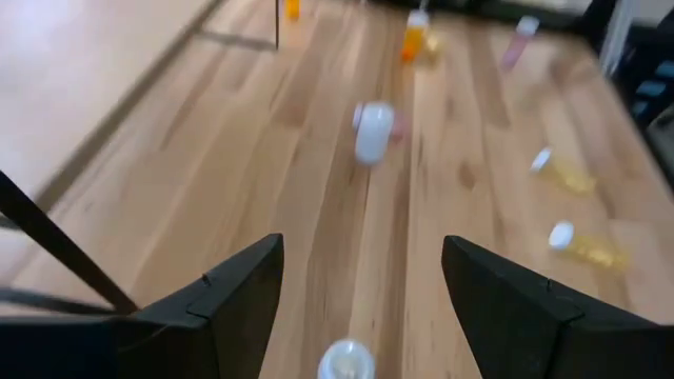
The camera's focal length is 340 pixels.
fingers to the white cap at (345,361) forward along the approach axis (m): 0.099
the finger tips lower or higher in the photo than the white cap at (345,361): higher
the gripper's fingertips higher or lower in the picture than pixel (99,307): higher
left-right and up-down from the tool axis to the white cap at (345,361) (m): left by 0.005, then down by 0.151
